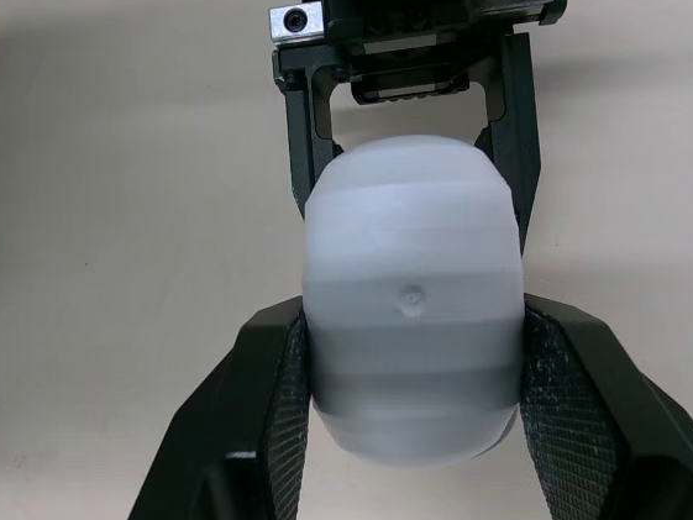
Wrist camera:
Estimate the camera's range to the spot at pixel (507, 25). [centimetres] 12.6 cm
Distance from camera: which is greater, the spot at pixel (631, 406) or the spot at pixel (510, 329)? The spot at pixel (510, 329)
Report the depth value at the spot at pixel (549, 495). [centimetres] 7.8 cm
What depth does the camera see the spot at pixel (526, 71) at? [centimetres] 12.8 cm
Could you estimate how far the spot at pixel (374, 16) is from the camera? [centimetres] 11.7 cm
